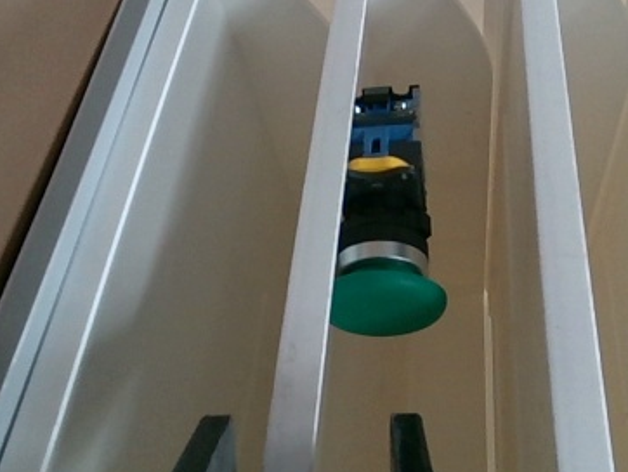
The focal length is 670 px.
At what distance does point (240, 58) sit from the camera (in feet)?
0.986

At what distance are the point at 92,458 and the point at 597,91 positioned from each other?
10.27 inches

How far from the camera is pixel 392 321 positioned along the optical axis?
0.648 feet

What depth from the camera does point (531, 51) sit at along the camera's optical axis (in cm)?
20.8

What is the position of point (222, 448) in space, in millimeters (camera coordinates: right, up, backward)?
(-20, -47, -154)

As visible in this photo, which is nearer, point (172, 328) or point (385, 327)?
point (385, 327)

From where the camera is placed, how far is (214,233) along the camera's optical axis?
27.8cm

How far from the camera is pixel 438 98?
311mm

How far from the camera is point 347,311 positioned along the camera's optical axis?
0.195 m

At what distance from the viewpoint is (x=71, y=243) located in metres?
0.200

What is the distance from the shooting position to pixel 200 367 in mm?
264

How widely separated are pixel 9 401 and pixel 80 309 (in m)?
0.029

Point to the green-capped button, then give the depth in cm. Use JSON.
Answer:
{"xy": [385, 295], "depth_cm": 19.0}

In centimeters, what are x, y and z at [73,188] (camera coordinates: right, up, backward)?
(-7.2, 1.5, -20.7)

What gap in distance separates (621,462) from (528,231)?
0.175 m

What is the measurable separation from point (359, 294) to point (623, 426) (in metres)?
0.189

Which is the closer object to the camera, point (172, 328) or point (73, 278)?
point (73, 278)

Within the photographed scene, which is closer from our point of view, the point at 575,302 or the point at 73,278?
the point at 575,302
